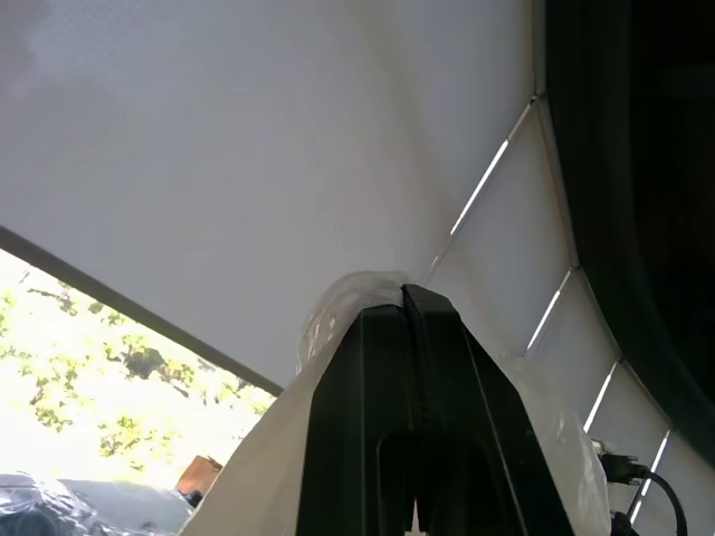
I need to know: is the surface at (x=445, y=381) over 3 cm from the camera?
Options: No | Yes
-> Yes
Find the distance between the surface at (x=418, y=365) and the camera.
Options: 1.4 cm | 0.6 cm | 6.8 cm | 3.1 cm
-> 6.8 cm
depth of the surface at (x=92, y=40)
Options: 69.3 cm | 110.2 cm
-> 69.3 cm
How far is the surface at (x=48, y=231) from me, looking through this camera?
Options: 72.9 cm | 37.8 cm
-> 72.9 cm
